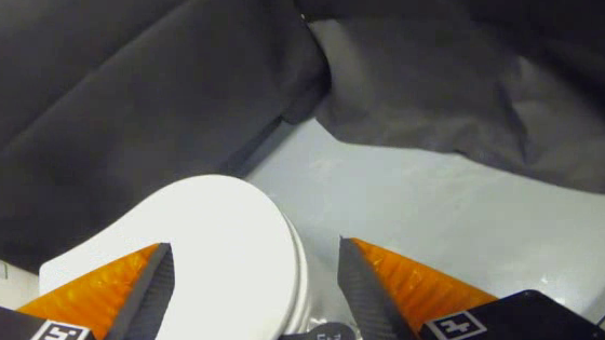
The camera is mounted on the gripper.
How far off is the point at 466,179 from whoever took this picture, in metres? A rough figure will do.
about 0.62 metres

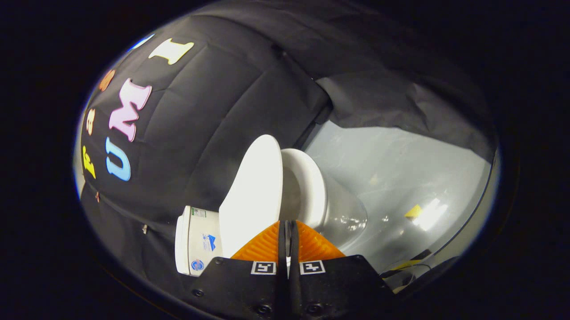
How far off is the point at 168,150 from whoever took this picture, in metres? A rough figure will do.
about 0.57 metres

